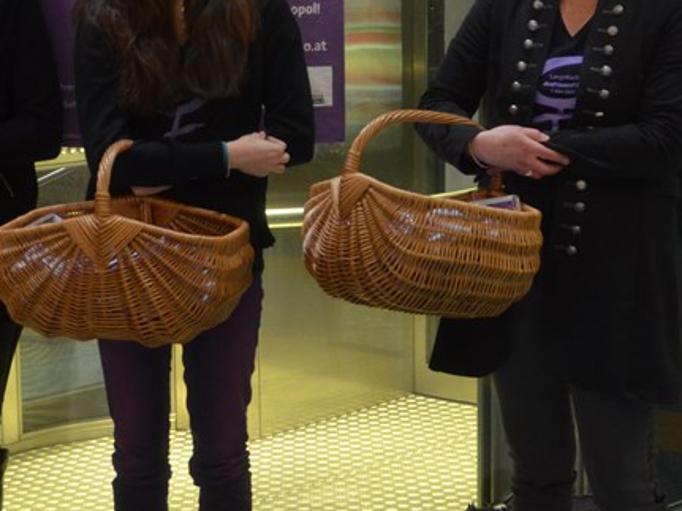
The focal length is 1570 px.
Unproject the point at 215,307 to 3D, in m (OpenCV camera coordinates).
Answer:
(-0.20, 0.08, 2.55)

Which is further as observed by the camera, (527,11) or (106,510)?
(106,510)

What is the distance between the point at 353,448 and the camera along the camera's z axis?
3.69m

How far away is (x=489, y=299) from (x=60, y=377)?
136 centimetres

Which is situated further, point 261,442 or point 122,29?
point 261,442

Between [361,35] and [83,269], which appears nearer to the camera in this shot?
[83,269]

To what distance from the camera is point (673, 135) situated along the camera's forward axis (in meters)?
2.65

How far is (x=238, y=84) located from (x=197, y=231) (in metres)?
0.27

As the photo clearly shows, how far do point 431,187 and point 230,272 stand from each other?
1.07 meters

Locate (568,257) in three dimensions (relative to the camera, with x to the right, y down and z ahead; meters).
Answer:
(0.39, 0.00, 2.72)

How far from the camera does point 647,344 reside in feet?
8.92

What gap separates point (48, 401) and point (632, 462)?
4.62 feet

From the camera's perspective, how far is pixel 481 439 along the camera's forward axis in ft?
11.5

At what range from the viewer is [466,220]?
2.48m

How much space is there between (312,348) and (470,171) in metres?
0.98

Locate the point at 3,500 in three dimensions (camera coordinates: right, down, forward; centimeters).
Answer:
(-74, 54, 343)

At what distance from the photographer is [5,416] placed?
138 inches

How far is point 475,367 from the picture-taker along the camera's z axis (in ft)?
9.12

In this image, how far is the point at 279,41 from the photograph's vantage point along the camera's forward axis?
9.26ft

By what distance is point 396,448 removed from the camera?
3699 millimetres

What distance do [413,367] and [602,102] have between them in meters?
1.26
